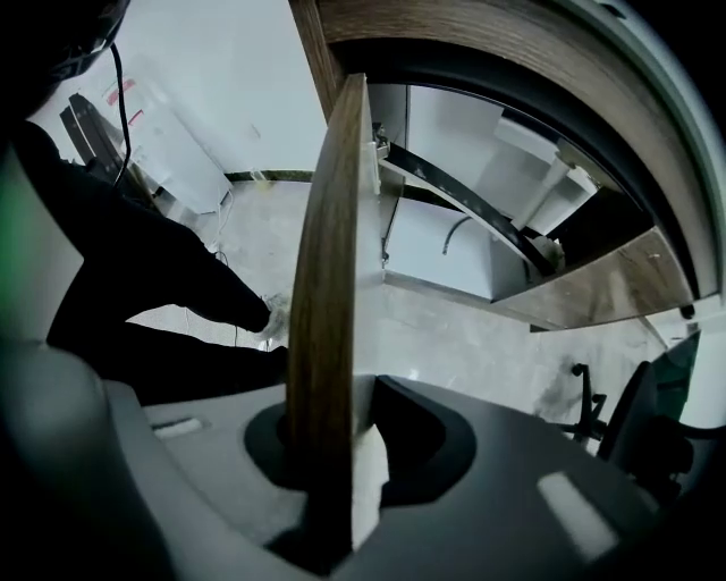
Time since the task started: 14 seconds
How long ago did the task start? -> 14 seconds ago
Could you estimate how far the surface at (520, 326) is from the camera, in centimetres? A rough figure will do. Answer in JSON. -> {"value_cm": 59}
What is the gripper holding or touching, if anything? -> It appears to be gripping the edge of a wood-grain panel.
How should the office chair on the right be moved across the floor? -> Push it slowly by its backrest or seat, keeping its base clear of nearby furniture.
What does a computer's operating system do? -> It manages the computer's hardware and lets other programs run on it.
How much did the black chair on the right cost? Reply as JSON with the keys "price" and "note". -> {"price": null, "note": "The photo can't show what the chair cost."}
